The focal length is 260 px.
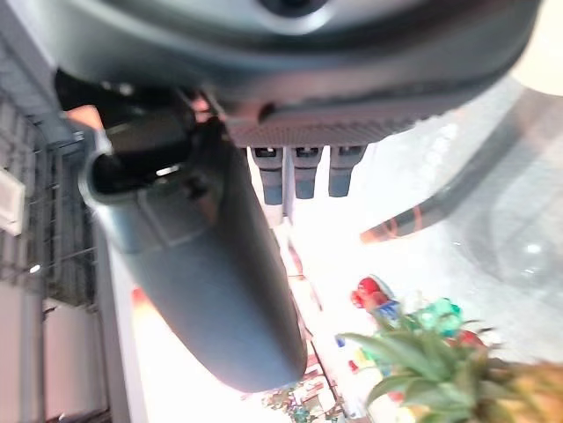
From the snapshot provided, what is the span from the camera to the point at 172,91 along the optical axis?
45mm

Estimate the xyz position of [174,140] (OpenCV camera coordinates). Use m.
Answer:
(-0.019, -0.014, 0.048)

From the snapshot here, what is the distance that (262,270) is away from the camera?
6.6 cm

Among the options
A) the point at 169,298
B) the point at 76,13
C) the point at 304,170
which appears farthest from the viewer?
the point at 304,170

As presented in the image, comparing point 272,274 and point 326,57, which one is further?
point 272,274

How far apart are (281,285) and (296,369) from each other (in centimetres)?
3.8

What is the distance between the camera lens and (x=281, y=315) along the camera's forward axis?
75mm

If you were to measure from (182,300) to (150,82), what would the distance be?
0.04 m

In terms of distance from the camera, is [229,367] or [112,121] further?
[229,367]

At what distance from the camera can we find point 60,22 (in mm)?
34

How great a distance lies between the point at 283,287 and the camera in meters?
0.07

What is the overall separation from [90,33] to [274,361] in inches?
3.41

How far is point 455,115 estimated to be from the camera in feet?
1.15

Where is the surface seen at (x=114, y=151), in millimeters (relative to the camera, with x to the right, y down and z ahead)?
(-30, -12, 48)

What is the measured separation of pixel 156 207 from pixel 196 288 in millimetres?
22

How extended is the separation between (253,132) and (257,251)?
29 mm

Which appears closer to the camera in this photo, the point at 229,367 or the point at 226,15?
the point at 226,15

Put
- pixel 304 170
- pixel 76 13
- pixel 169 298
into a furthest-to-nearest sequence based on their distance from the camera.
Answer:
pixel 304 170
pixel 169 298
pixel 76 13

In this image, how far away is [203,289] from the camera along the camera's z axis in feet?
0.20

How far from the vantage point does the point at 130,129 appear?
0.05 metres

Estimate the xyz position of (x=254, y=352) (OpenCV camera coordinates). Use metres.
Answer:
(-0.007, 0.039, 0.077)

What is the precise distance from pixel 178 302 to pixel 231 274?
1.5 centimetres

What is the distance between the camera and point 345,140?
74 mm
